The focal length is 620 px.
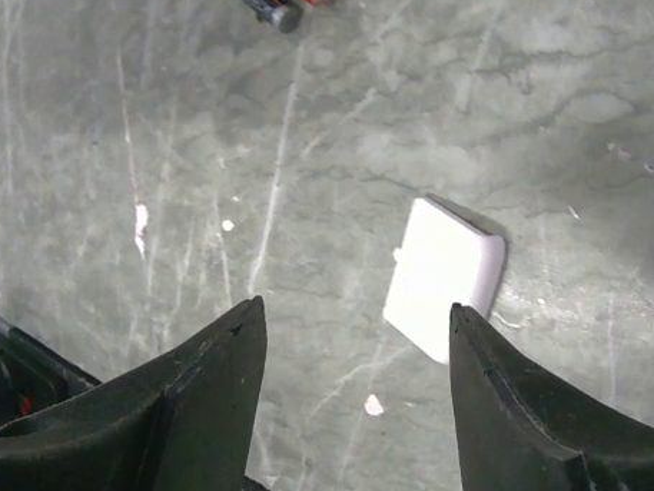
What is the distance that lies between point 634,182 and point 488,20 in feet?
0.203

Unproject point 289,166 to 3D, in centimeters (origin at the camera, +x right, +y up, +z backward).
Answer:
(-1.4, 3.1, -25.0)

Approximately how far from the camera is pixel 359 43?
21.1 cm

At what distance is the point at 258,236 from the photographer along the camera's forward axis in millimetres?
276

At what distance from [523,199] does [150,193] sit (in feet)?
0.714

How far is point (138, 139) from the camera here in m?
0.333

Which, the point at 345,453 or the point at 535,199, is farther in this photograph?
the point at 345,453

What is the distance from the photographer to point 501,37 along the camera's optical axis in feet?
0.565

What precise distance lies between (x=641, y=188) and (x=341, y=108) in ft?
0.356

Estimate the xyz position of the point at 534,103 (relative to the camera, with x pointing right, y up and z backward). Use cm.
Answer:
(5.8, 4.0, -17.0)

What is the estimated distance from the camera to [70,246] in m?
0.428

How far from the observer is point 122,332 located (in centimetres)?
40.0

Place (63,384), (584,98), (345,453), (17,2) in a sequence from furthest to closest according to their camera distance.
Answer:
(63,384) > (17,2) > (345,453) > (584,98)

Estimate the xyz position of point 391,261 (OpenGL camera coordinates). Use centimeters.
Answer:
(2.4, -0.6, -22.2)

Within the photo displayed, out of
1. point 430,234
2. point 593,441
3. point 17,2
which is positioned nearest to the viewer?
point 593,441

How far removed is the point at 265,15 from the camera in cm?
22.7

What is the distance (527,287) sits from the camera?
7.23 inches

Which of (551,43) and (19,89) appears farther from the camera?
(19,89)

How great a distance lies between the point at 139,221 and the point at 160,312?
5.2 cm

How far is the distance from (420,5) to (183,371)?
14.0 centimetres

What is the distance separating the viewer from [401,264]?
0.213 m

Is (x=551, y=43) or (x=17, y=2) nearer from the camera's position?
(x=551, y=43)

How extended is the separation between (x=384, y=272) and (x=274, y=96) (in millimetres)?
84
